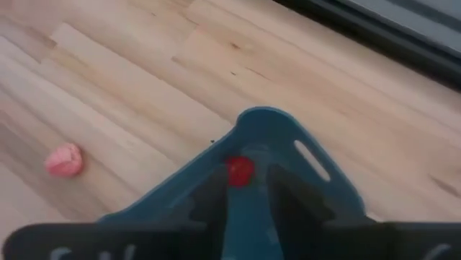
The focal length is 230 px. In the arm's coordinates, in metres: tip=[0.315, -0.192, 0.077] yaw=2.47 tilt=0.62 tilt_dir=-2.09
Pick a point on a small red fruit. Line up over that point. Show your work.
Small red fruit: at (240, 171)
Spot straight below the gripper: (252, 180)
Offset right in the image ≈ -0.009 m
Offset up in the image ≈ 0.005 m
Image right, in the arm's axes = (cos(yaw), sin(yaw)) = (cos(2.47), sin(2.47)) = (-0.783, 0.622)
Image up, in the arm's axes = (-sin(yaw), cos(yaw)) = (-0.622, -0.783)
Move = offset right × image right + offset up × image up = -0.009 × (-0.783, 0.622) + 0.005 × (-0.622, -0.783) = (0.004, -0.010) m
Goal = tip + move = (0.315, -0.192) + (0.004, -0.010) = (0.319, -0.202) m
Length of the move = √(0.004² + (-0.010)²) = 0.011 m
Lined up to begin with (within 0.02 m)? 0.011 < 0.02, so yes
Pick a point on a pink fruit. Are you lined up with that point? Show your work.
Pink fruit: at (64, 159)
Spot straight below the gripper: (252, 180)
Offset right in the image ≈ -0.161 m
Offset up in the image ≈ 0.016 m
Image right, in the arm's axes = (cos(yaw), sin(yaw)) = (cos(2.47), sin(2.47)) = (-0.783, 0.622)
Image up, in the arm's axes = (-sin(yaw), cos(yaw)) = (-0.622, -0.783)
Move = offset right × image right + offset up × image up = -0.161 × (-0.783, 0.622) + 0.016 × (-0.622, -0.783) = (0.116, -0.113) m
Goal = tip + move = (0.315, -0.192) + (0.116, -0.113) = (0.431, -0.305) m
Length of the move = √(0.116² + (-0.113)²) = 0.162 m
Lined up (within 0.02 m)? 0.162 ≥ 0.02, so no
